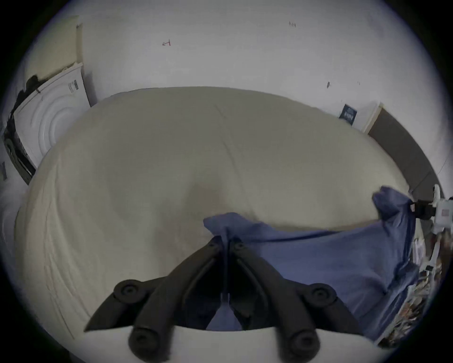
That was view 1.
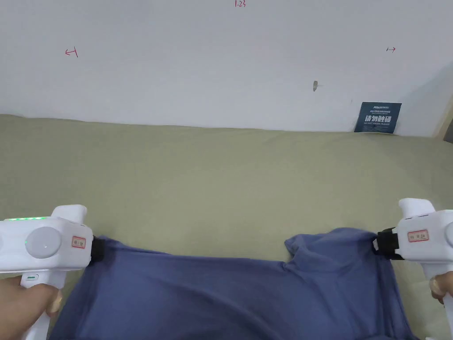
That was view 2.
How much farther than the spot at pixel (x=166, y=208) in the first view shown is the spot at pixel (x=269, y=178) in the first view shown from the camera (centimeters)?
5.2
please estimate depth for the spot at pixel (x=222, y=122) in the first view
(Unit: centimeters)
31.9
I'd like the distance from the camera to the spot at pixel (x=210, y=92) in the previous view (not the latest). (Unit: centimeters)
50.3
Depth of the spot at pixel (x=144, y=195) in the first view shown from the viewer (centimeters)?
17.5
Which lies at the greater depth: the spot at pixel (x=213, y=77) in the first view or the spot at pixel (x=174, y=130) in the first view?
spot at pixel (x=213, y=77) in the first view
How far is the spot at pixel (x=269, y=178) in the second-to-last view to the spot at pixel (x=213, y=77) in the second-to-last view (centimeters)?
71.3
